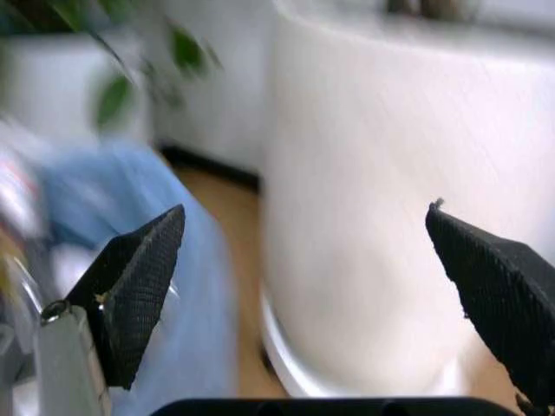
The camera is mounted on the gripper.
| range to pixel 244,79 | 0.902 m |
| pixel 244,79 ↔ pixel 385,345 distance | 0.743 m |
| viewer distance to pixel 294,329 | 0.442 m |
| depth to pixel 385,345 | 0.362 m |
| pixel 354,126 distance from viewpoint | 0.268 m |
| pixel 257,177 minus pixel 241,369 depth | 0.427 m |
